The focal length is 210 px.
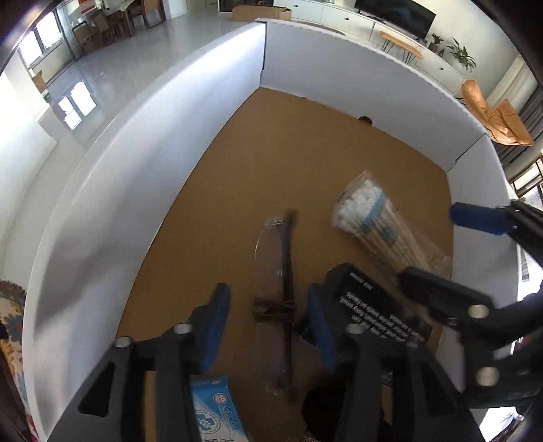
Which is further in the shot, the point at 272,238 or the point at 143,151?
the point at 272,238

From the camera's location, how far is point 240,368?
0.503 ft

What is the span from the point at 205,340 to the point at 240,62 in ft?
0.752

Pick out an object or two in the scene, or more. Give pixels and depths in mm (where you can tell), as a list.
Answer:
- blue-and-white packet [213, 408]: 122 mm
- swab bag [373, 224]
- white-walled cardboard box [169, 153]: 144 mm
- folded glasses [278, 272]

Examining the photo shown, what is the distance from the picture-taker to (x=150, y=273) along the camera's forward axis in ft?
0.575

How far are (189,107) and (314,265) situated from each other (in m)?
0.169

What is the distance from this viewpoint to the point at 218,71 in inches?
5.47

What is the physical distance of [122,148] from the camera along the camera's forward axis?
0.317 feet

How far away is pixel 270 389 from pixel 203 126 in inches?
9.61

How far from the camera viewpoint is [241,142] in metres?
0.205

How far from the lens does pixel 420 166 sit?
8.18 inches

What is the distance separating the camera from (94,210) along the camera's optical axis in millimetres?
94

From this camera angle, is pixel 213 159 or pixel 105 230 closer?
pixel 105 230

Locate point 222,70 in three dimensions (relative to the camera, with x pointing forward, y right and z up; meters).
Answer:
(0.142, -0.039, 0.147)

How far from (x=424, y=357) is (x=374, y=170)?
202 millimetres

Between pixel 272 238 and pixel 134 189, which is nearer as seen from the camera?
pixel 134 189

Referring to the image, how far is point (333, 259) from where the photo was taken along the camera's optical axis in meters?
0.180

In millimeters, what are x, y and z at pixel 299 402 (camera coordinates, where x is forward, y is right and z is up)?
(144, 29, -150)
